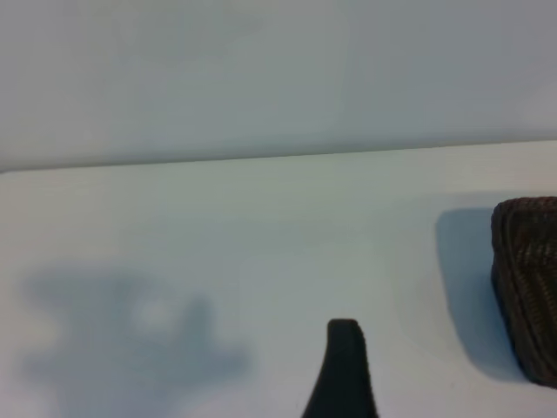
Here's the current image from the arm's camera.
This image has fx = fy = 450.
1. please estimate depth for pixel column 46, row 166
roughly 0.682 m
2. How far is pixel column 260, row 350 from where the picture was taken?
roughly 0.474 m
3. How much distance separates the camera from pixel column 206, row 394?
roughly 0.451 m
4. Determine whether pixel column 520, row 14 is located at a distance greater than 1 m from the camera.
no
5. What's the range from the camera to pixel column 173, row 182?
roughly 0.588 m
